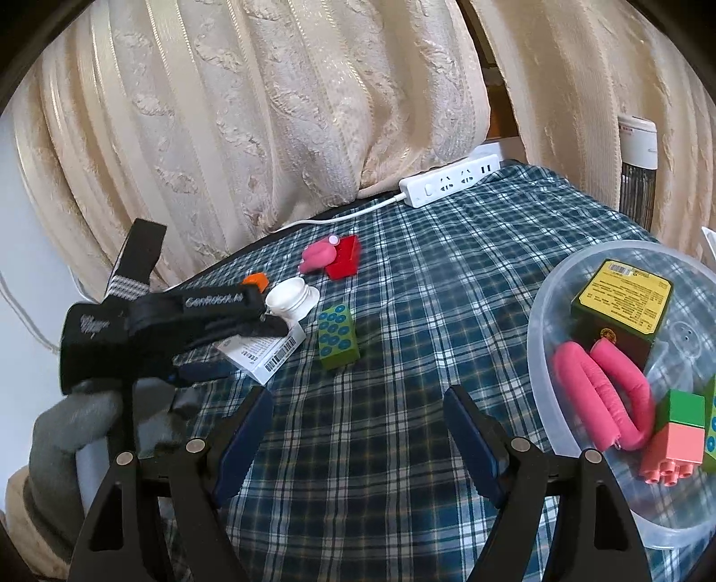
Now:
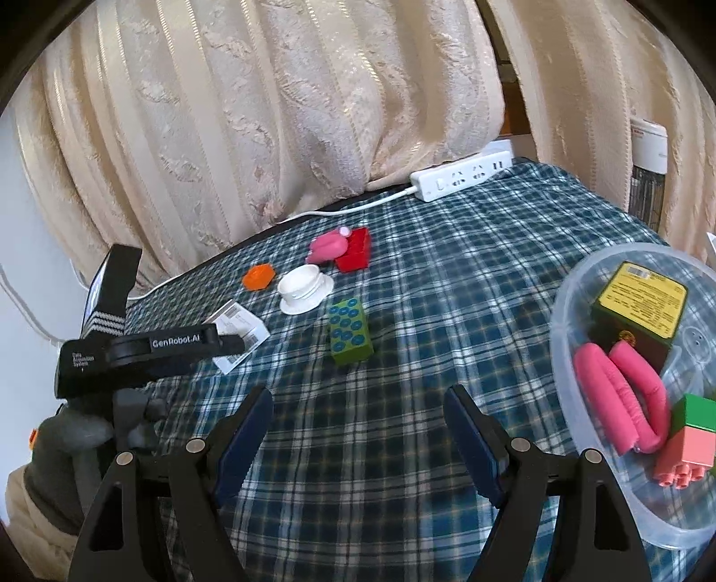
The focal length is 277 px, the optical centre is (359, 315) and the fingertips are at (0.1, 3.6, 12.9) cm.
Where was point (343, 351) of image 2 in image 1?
[331, 355]
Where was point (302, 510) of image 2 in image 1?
[290, 506]
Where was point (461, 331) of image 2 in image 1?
[444, 334]
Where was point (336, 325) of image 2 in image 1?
[324, 330]
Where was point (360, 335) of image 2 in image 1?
[347, 339]
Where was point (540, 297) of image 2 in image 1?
[522, 298]
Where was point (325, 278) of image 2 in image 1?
[311, 289]
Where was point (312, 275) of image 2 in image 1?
[299, 287]
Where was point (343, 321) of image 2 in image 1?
[330, 327]
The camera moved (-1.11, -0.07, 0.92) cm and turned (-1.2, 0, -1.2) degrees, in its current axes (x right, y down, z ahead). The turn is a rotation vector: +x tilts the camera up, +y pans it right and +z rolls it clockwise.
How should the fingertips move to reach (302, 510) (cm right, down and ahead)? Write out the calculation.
In image 1: (290, 506)
Lens distortion: too large to triangulate
Depth ≈ 13.3 cm
Right of the camera ≈ -3.4 cm
Down from the camera ≈ 11.7 cm
Offset = (right, down, depth) - fingertips = (-3.4, 11.7, 13.3) - (0.1, 3.6, 12.9) = (-3.5, 8.1, 0.4) cm
Between the fingers? no
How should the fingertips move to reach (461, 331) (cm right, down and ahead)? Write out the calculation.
In image 1: (444, 334)
Lens distortion: too large to triangulate
Depth ≈ 19.2 cm
Right of the camera ≈ 7.4 cm
Down from the camera ≈ 1.2 cm
Offset = (right, down, depth) - fingertips = (7.4, 1.2, 19.2) - (0.1, 3.6, 12.9) = (7.3, -2.4, 6.3) cm
Between the fingers? no
